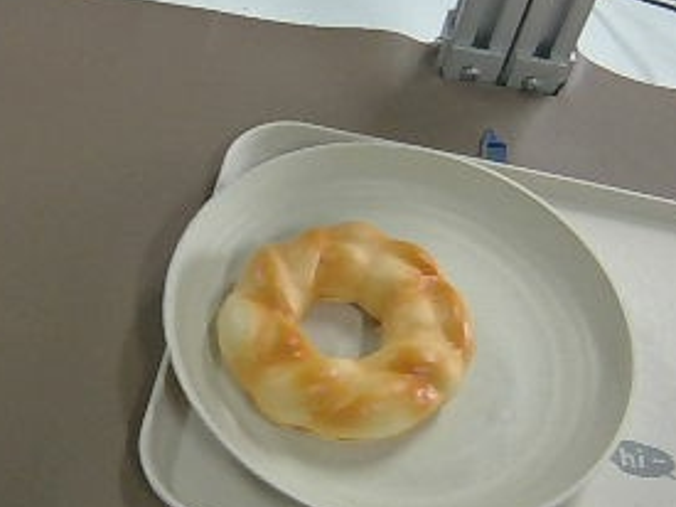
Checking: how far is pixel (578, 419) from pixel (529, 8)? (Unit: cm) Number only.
21.4
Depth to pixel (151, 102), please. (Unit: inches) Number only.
22.8
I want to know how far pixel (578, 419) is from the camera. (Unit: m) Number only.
0.486
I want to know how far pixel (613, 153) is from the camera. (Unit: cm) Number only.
61.0
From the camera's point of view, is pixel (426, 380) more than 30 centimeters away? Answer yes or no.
yes
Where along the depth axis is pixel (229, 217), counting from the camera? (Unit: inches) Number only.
20.0
